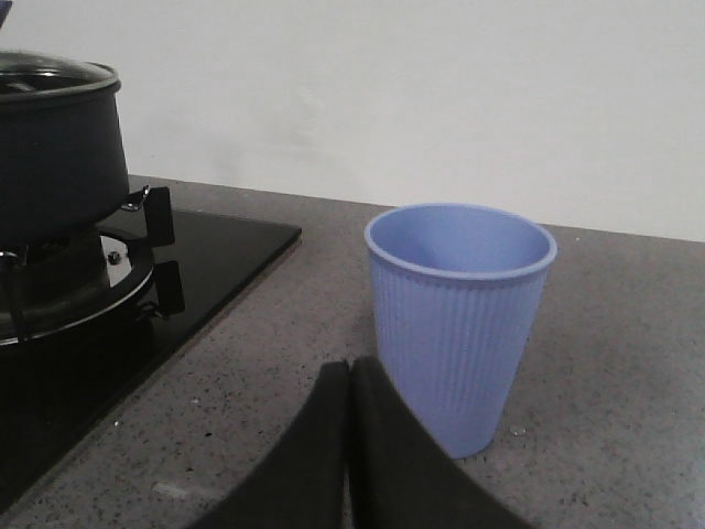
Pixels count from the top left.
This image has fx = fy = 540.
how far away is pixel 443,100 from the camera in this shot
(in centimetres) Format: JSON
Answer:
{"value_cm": 52.6}
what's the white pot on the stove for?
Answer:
the pot is black, not white
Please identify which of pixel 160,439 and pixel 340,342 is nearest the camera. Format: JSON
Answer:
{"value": "pixel 160,439"}
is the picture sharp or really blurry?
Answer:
fairly sharp
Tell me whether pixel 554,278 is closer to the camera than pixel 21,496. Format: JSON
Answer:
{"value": false}
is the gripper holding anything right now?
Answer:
no, nothing
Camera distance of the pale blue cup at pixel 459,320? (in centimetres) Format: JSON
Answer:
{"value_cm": 21.4}
